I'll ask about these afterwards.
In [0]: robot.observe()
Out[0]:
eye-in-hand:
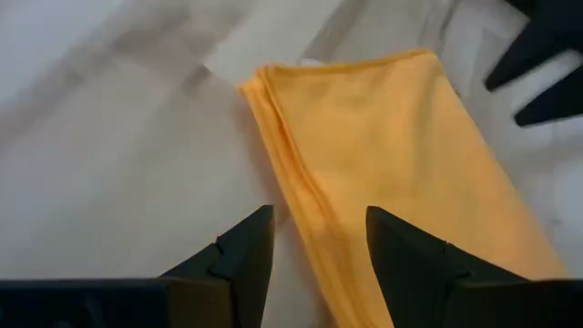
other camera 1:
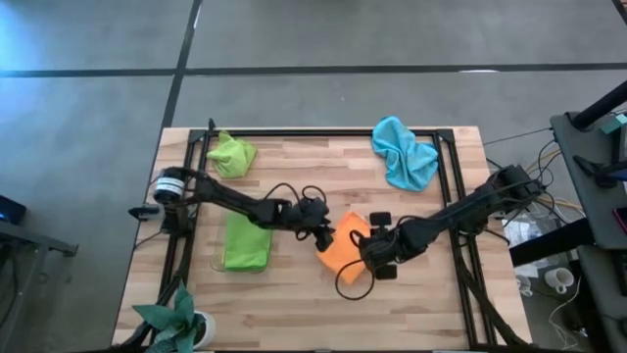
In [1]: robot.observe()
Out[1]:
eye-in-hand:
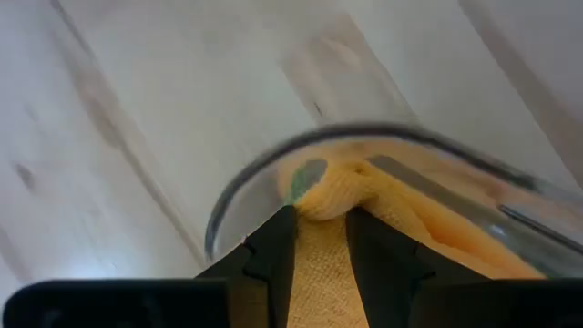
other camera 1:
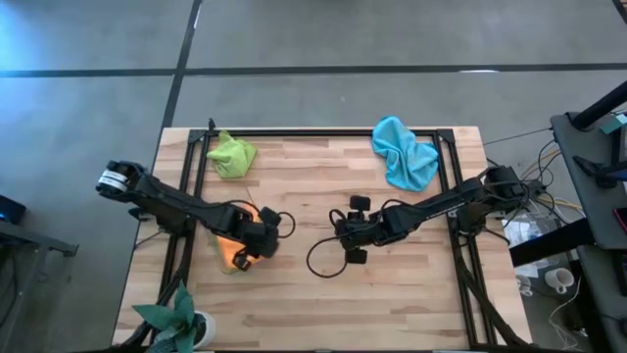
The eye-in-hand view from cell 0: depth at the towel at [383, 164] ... 168 mm
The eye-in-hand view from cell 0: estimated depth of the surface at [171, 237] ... 131 mm
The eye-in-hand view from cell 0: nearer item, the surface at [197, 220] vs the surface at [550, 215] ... the surface at [197, 220]
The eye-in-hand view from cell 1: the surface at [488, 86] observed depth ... 138 mm
